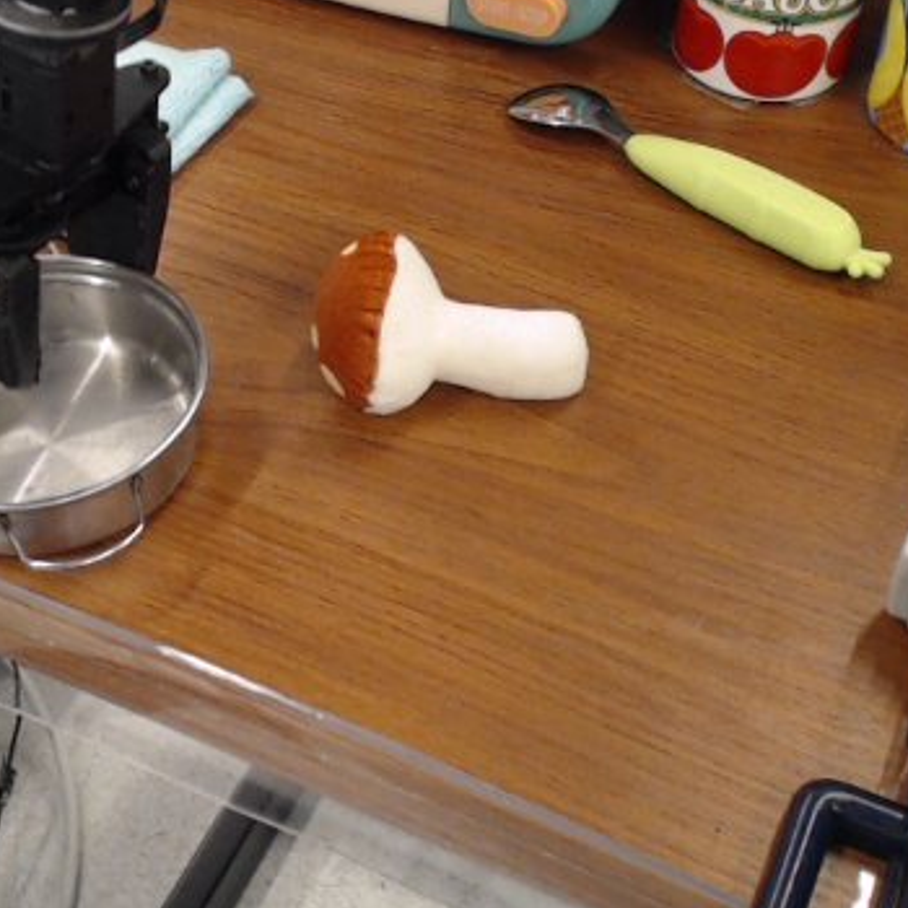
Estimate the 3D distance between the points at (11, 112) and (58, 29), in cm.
3.5
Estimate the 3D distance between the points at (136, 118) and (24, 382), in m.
0.08
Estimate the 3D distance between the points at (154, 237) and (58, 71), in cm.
8.9
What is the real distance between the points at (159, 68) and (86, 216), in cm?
5.2
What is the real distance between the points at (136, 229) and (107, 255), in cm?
1.8
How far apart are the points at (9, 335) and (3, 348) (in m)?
0.006
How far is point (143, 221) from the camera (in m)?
0.47
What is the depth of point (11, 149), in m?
0.42
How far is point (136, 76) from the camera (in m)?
0.46
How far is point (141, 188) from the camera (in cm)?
46.4
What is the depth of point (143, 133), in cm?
46.2
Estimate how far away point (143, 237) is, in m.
0.47
